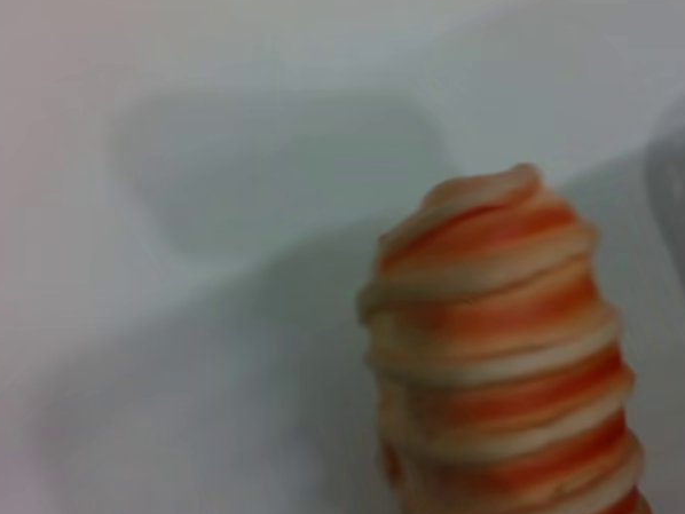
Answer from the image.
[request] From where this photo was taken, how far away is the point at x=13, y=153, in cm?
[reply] roughly 22.8cm
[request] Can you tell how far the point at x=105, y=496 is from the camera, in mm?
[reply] roughly 204mm
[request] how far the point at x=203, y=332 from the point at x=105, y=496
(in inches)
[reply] roughly 2.2in
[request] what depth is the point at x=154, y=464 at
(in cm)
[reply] roughly 20.6cm
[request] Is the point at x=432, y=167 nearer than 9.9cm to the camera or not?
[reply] no
